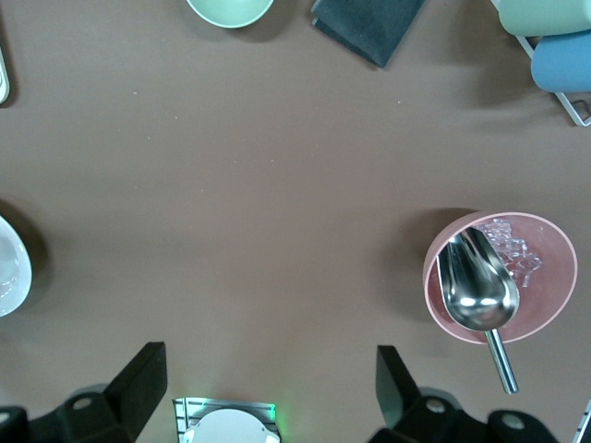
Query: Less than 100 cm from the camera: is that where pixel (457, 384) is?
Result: Yes.
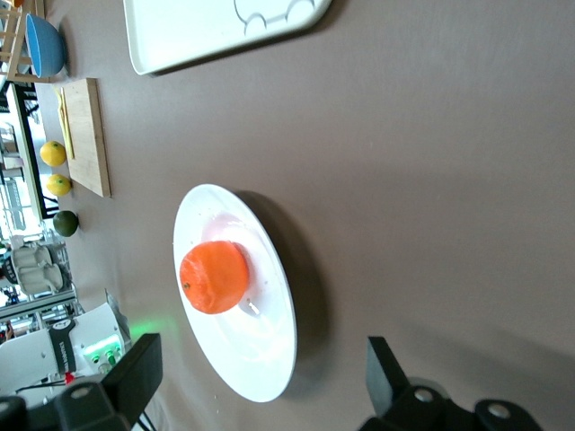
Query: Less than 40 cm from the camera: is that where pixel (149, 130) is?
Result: No.
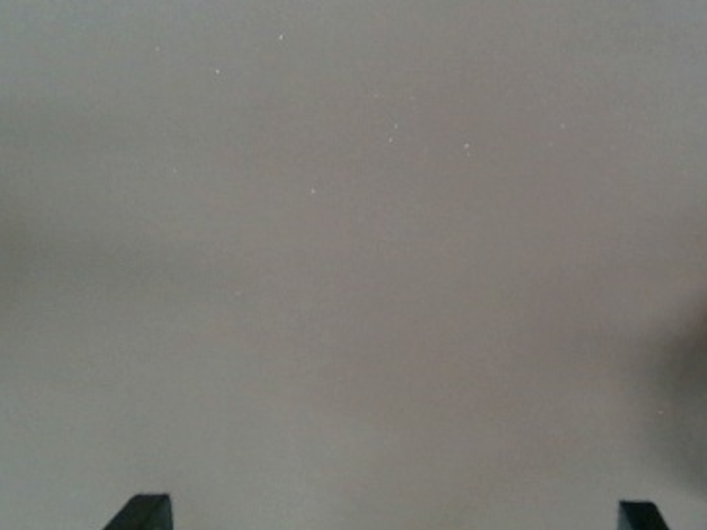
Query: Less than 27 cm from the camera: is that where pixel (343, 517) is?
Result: No.
